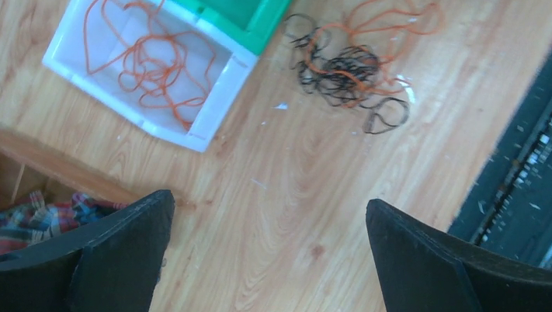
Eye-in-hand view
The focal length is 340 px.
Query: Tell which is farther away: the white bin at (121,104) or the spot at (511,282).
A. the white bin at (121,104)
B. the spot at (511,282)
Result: A.
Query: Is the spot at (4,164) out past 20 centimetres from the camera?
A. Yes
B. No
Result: A.
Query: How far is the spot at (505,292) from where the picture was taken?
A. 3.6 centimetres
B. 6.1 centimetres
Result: B.
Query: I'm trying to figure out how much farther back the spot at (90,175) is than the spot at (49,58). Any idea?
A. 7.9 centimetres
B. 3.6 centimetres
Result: A.
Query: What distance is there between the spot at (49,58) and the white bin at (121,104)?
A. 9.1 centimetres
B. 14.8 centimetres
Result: A.
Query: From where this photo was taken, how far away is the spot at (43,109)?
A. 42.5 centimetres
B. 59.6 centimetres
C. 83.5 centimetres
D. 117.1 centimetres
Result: A.
